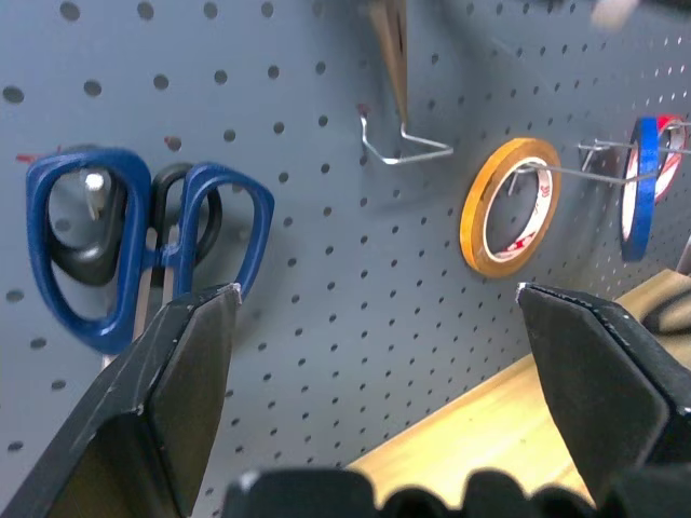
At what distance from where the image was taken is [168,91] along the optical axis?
0.18 metres

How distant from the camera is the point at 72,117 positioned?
0.17 meters

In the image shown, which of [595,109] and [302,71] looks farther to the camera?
[595,109]

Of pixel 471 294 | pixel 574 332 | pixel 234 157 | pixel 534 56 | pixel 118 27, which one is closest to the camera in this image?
pixel 574 332

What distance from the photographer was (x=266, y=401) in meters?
0.29

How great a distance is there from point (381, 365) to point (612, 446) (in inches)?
11.21

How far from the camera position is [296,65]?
0.686ft

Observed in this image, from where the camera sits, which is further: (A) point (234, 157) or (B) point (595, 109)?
(B) point (595, 109)

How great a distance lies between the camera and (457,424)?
1.190ft

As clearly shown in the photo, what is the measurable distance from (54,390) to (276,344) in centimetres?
12.0

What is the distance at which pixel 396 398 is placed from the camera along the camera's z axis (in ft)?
1.26

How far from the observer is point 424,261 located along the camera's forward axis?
12.64 inches

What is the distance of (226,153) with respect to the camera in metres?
0.21

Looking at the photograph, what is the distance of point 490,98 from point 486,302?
18.6cm

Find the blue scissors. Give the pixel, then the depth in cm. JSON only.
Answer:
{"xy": [139, 248], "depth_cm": 16.9}

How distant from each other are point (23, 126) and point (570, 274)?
476 mm

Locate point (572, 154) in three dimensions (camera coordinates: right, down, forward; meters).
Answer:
(0.200, -0.094, 0.373)

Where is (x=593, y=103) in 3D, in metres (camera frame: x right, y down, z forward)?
(0.212, -0.136, 0.361)
